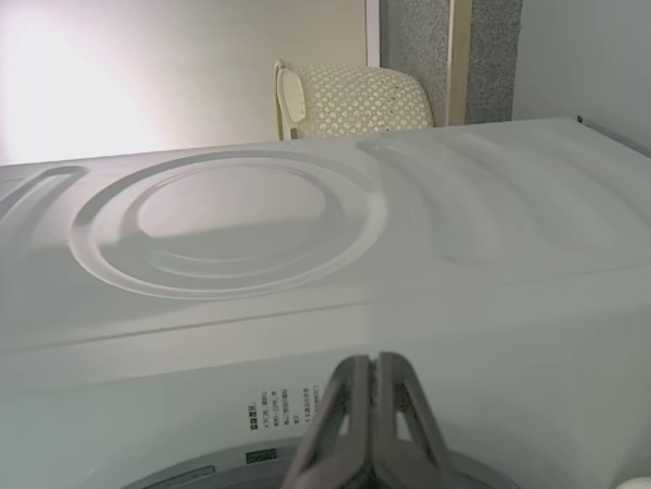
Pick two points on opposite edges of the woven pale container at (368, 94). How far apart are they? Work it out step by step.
Real span ≈ 25.0 cm
Edges: (277, 100), (424, 91)
Span in the image = sqrt((424 - 277)^2 + (100 - 91)^2) = 147 px
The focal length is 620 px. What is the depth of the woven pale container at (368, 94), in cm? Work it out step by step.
Depth = focal length * real span / span in the image = 620 * 25.0 / 147 = 105.4 cm
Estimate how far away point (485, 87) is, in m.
1.019
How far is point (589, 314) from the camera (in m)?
0.422
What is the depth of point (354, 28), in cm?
124.7
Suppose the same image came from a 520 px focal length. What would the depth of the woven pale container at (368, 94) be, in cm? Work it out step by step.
Depth = focal length * real span / span in the image = 520 * 25.0 / 147 = 88.4 cm
